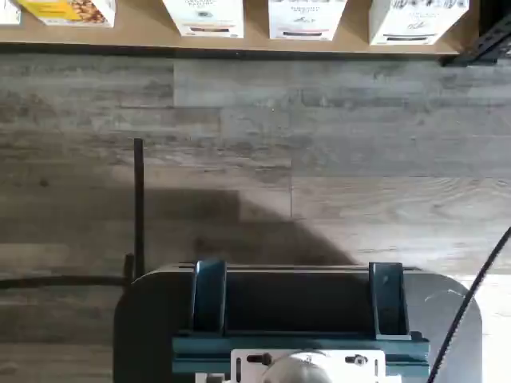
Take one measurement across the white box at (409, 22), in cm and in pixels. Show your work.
True span: about 15.3 cm
Endpoints: (369, 22), (454, 22)
Span in pixels = 454 - 369 = 85 px
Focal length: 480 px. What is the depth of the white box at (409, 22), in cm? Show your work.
Depth = focal length * true span / span in pixels = 480 * 15.3 / 85 = 86.4 cm
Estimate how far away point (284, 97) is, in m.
0.99
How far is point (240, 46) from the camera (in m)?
0.93
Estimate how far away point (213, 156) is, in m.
1.00
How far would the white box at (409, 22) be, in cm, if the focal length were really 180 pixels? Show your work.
Depth = focal length * true span / span in pixels = 180 * 15.3 / 85 = 32.4 cm
